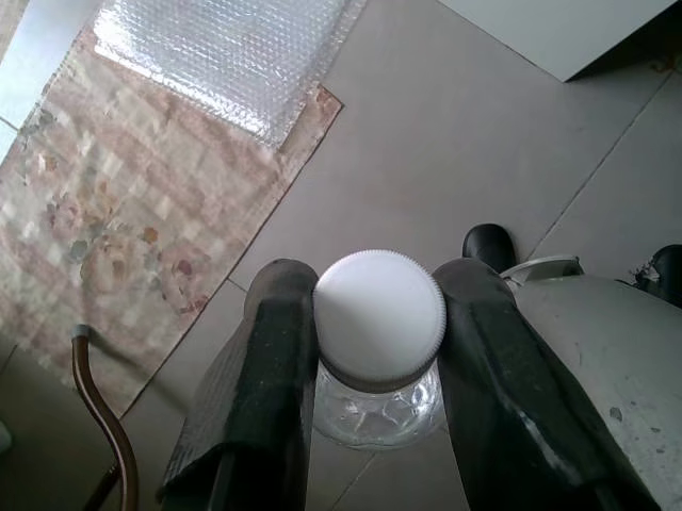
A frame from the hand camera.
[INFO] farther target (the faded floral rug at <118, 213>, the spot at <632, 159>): The faded floral rug at <118, 213>
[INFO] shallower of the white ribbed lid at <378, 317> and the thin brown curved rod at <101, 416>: The white ribbed lid
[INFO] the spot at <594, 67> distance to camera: 563 mm
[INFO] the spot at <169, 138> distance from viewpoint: 641 mm
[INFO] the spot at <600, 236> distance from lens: 588 mm
